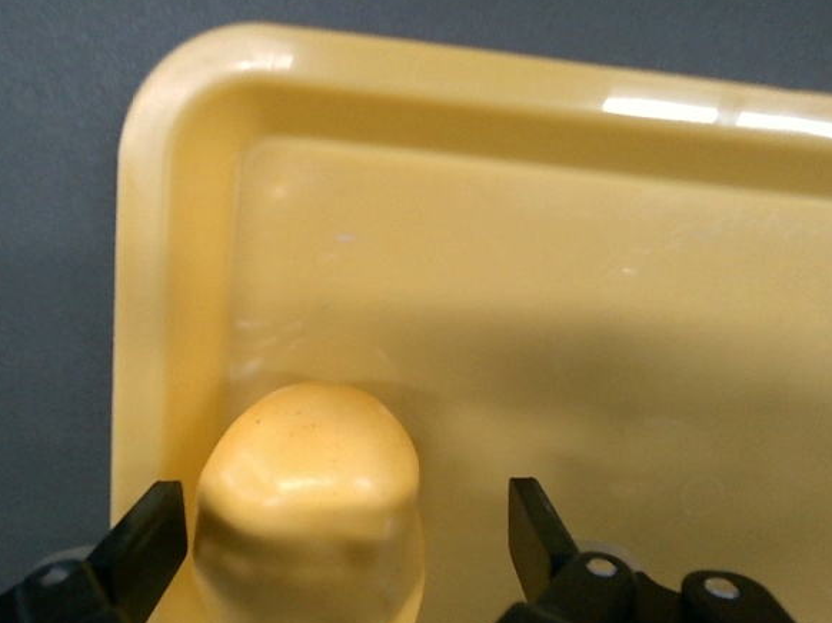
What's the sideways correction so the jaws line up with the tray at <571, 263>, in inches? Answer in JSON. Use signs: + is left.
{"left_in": -3}
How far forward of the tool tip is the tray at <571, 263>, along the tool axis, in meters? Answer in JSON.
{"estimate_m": 0.01}
